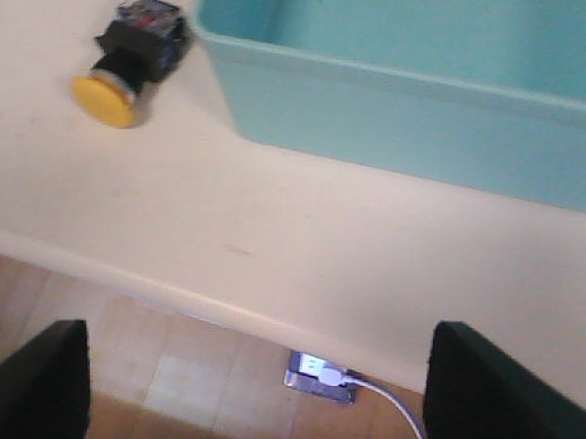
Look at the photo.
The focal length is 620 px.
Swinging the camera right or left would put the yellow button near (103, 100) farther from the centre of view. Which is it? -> right
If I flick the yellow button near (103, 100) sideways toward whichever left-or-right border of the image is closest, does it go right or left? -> left
